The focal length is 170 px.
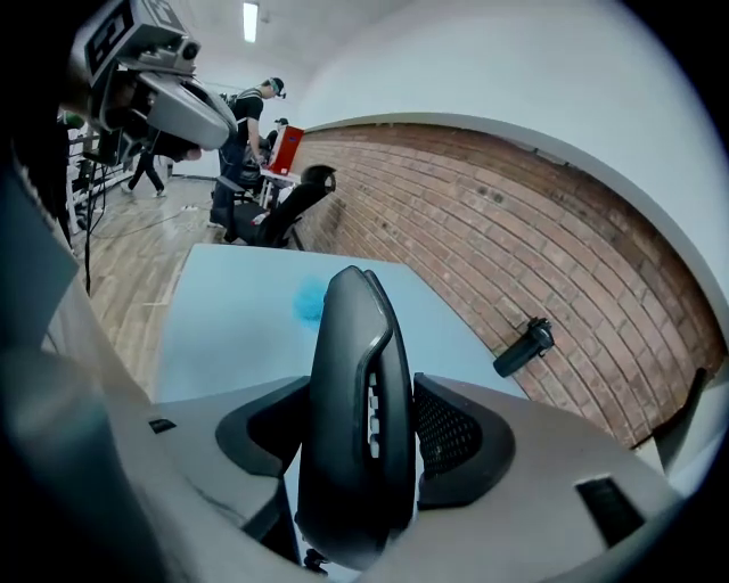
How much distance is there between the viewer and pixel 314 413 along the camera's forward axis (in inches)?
3.43

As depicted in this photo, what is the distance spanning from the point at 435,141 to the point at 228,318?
1.036 m

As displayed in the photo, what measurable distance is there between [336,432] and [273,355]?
189 millimetres

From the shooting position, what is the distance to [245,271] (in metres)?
0.325

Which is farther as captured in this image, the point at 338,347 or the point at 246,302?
the point at 246,302

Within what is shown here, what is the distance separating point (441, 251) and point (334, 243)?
0.928 metres

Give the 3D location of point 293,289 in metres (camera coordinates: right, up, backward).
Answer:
(-0.153, 0.003, -0.349)

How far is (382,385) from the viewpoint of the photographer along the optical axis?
9.3 centimetres

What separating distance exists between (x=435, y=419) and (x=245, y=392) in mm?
100

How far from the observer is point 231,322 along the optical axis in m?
0.229

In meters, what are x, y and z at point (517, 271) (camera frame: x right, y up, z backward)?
(0.505, 0.065, -0.454)

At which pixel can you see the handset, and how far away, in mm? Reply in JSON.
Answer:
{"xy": [359, 410], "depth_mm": 84}

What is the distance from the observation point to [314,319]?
0.299 meters

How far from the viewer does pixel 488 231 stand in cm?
52.5

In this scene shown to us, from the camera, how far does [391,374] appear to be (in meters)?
0.096

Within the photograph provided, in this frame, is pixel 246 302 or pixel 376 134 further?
pixel 376 134

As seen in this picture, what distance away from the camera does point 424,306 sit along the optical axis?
55.3 cm

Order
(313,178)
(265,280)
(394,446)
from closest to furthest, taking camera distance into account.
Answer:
(394,446) < (265,280) < (313,178)
